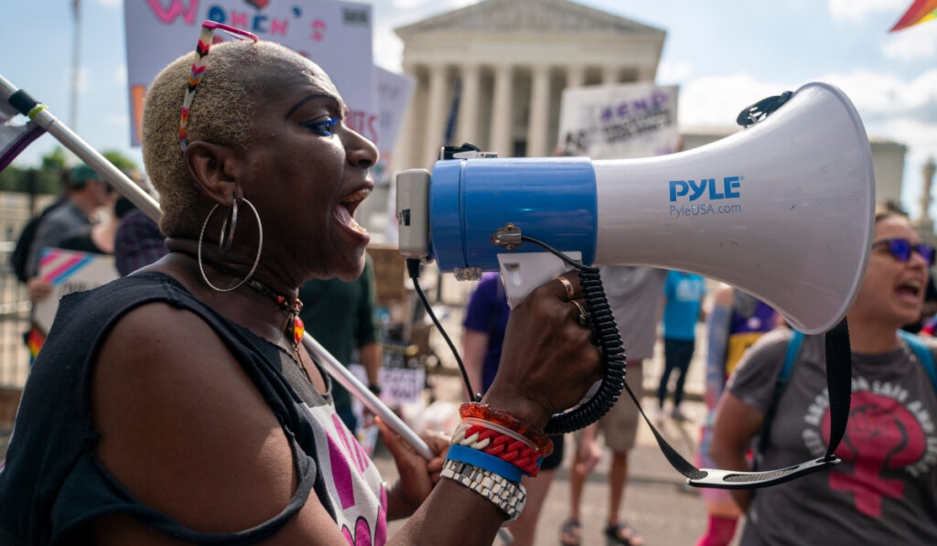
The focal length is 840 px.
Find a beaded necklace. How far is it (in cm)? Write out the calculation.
Pixel: (290, 321)
Opposite edges: (253, 279), (311, 381)
Size in pixels = √((311 − 253)² + (381 − 279)²) = 117 px
Physical size ≈ 11.1 cm
Distance = focal length × physical size / size in pixels = 840 × 11.1 / 117 = 79.7 cm
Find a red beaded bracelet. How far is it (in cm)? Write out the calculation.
Pixel: (508, 423)
Opposite edges: (463, 403), (552, 444)
Size in pixels = √((552 − 463)² + (444 − 403)²) = 98 px
Physical size ≈ 7.7 cm
Distance = focal length × physical size / size in pixels = 840 × 7.7 / 98 = 66.0 cm
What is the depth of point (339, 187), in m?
0.74
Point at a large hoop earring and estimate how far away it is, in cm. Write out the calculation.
Pixel: (255, 259)
Opposite edges: (215, 290), (250, 202)
Size in pixels = √((250 − 215)² + (290 − 202)²) = 95 px
Physical size ≈ 7.9 cm
Distance = focal length × physical size / size in pixels = 840 × 7.9 / 95 = 69.9 cm
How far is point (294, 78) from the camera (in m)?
0.73
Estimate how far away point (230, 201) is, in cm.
71.1
